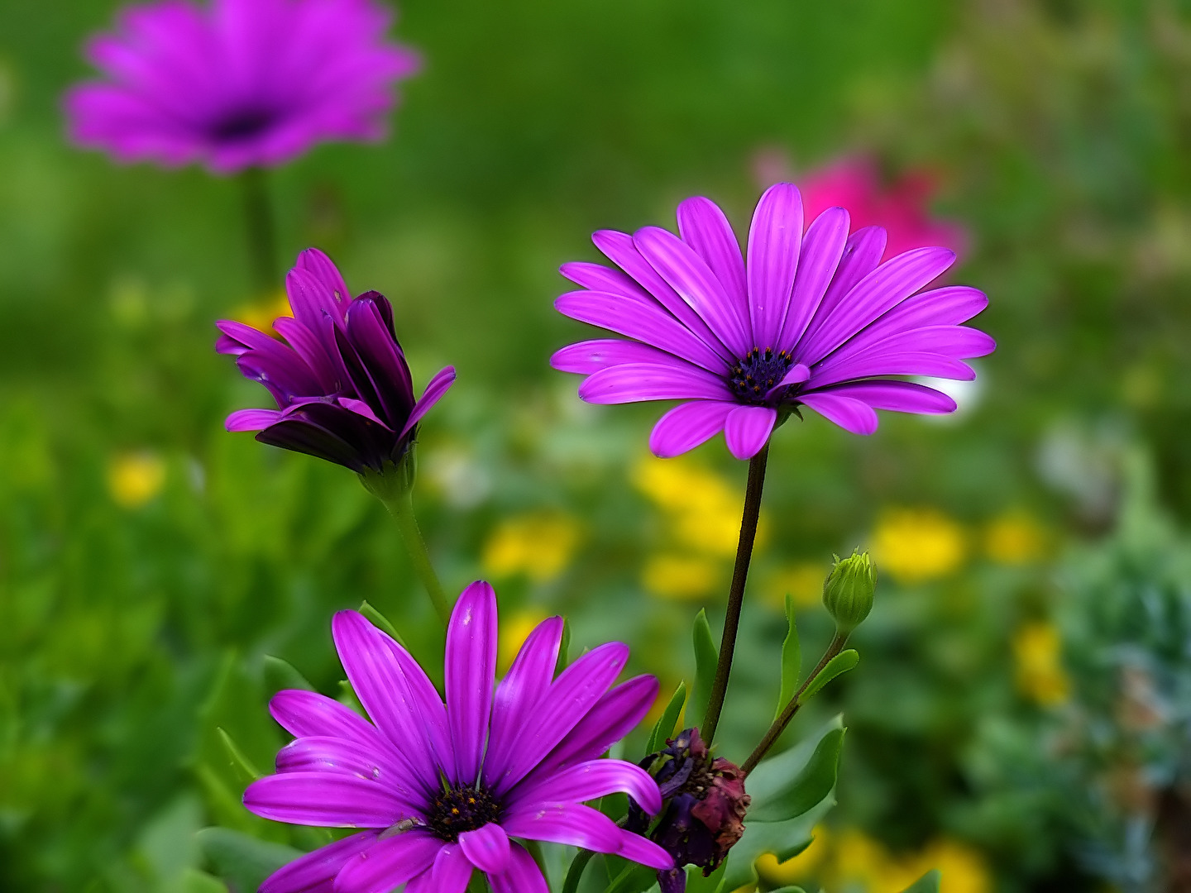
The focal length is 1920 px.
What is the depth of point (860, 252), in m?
0.275
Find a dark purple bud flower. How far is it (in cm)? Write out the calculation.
Pixel: (332, 376)
Edge pixels: (287, 276), (408, 474)
Apparent size = √((408 - 287)² + (474 - 276)²) = 232 px
Real size ≈ 3.1 cm
Distance from the camera = focal length · real size / apparent size = 1920 · 3.1 / 232 = 25.7 cm
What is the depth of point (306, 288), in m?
0.258
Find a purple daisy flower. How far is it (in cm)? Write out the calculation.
Pixel: (765, 322)
Edge pixels: (554, 305), (993, 344)
Apparent size = √((993 - 554)² + (344 - 305)²) = 441 px
Real size ≈ 6.2 cm
Distance from the camera = focal length · real size / apparent size = 1920 · 6.2 / 441 = 27.0 cm
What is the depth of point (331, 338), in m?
0.259
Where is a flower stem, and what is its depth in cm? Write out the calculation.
Pixel: (735, 593)
Edge pixels: (709, 746), (766, 443)
Apparent size = √((766 - 709)² + (746 - 443)²) = 308 px
Real size ≈ 4.2 cm
Distance from the camera = focal length · real size / apparent size = 1920 · 4.2 / 308 = 26.2 cm
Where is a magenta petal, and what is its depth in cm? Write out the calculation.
Pixel: (471, 675)
Edge pixels: (465, 782), (479, 580)
Apparent size = √((479 - 465)² + (782 - 580)²) = 202 px
Real size ≈ 2.8 cm
Distance from the camera = focal length · real size / apparent size = 1920 · 2.8 / 202 = 26.6 cm
